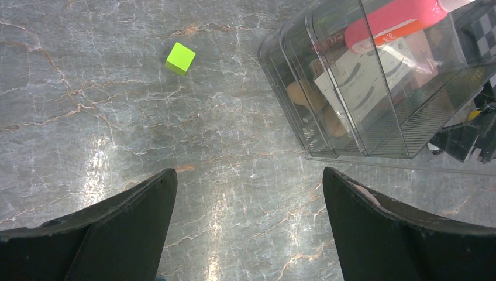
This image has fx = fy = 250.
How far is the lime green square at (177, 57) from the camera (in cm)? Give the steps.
Real span ≈ 2.4 cm
Opposite edges: (170, 53), (190, 64)
Apparent span = √((190 − 170)² + (64 − 53)²) = 23 px
Depth = focal length × real span / apparent span = 250 × 2.4 / 23 = 26.1 cm
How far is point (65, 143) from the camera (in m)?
0.255
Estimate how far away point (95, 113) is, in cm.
26.7
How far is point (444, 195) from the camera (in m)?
0.520
